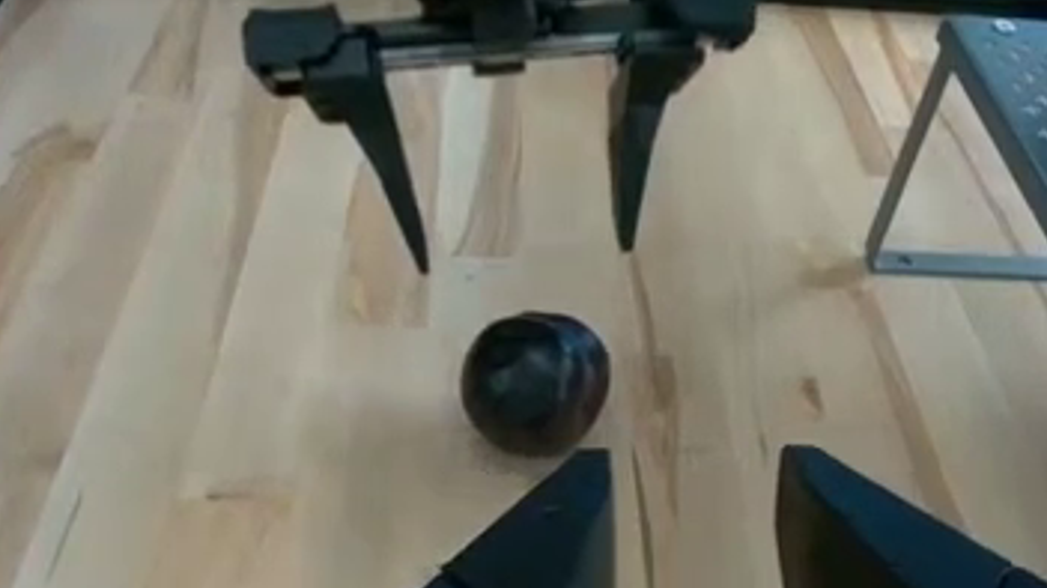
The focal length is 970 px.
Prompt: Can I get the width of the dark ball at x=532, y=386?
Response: 0.056 metres

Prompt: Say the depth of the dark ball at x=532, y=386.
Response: 0.362 metres

